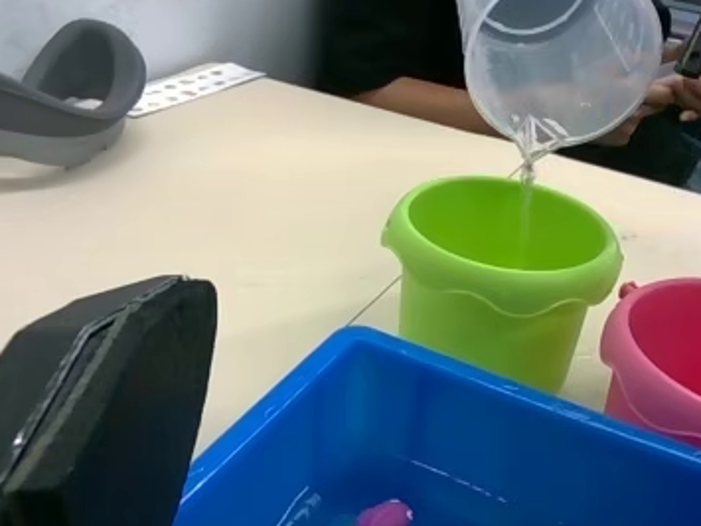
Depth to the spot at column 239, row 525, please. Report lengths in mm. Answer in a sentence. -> Looking through the camera, the spot at column 239, row 525 is about 259 millimeters away.
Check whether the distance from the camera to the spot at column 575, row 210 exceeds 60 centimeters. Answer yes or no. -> No
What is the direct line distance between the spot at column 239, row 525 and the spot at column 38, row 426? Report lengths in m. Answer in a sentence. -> The distance from the spot at column 239, row 525 to the spot at column 38, row 426 is 0.208 meters.
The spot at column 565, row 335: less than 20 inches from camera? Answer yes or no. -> Yes
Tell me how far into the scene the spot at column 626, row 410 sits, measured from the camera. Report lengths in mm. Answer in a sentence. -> Relative to the camera, the spot at column 626, row 410 sits at a depth of 291 millimeters.
